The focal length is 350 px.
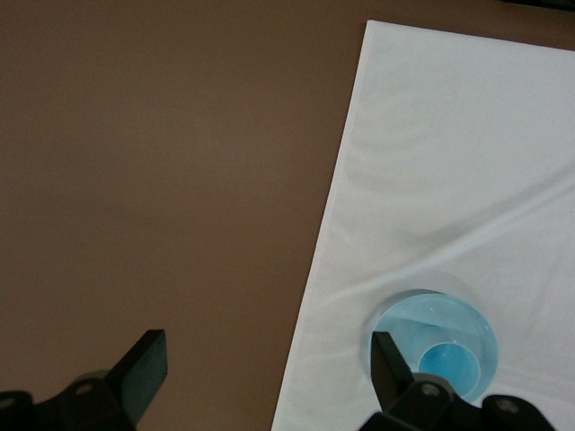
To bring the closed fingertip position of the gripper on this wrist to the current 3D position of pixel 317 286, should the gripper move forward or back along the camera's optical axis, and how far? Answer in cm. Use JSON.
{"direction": "forward", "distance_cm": 37.2}

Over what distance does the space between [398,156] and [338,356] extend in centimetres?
31.9

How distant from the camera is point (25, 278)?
1.961ft

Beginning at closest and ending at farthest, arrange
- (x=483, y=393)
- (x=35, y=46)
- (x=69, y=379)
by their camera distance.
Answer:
1. (x=483, y=393)
2. (x=35, y=46)
3. (x=69, y=379)

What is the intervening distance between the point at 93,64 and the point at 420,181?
54.2 centimetres

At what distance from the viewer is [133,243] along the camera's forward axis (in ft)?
1.867

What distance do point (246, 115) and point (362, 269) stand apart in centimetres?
29.3

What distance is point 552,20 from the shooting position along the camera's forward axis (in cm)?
46.5

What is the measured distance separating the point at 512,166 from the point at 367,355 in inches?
13.66

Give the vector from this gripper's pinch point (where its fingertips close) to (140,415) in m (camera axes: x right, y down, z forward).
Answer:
(-0.044, 0.009, -0.038)

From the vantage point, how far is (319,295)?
53.7 centimetres

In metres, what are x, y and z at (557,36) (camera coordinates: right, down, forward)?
(0.359, -0.246, 0.466)

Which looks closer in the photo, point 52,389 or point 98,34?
point 98,34

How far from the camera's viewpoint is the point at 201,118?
0.538 m

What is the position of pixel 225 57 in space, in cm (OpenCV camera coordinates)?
(-9.7, -24.6, 52.5)

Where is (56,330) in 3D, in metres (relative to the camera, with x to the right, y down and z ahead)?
(-0.407, 0.194, 0.599)

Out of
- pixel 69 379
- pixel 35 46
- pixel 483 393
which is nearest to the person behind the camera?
pixel 483 393

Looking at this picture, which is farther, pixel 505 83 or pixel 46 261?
pixel 46 261

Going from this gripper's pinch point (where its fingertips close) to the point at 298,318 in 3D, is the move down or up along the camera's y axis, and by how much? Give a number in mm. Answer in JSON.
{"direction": "down", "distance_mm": 92}

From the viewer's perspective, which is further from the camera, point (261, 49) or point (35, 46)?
point (35, 46)

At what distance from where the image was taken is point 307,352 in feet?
1.793

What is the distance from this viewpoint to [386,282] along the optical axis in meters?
0.522

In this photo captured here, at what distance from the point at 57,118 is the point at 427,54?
0.586 metres

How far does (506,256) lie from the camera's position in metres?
0.498

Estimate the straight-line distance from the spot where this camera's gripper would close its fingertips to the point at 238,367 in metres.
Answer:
0.443

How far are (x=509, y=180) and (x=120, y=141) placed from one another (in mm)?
592

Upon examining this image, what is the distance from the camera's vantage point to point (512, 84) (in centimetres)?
47.8
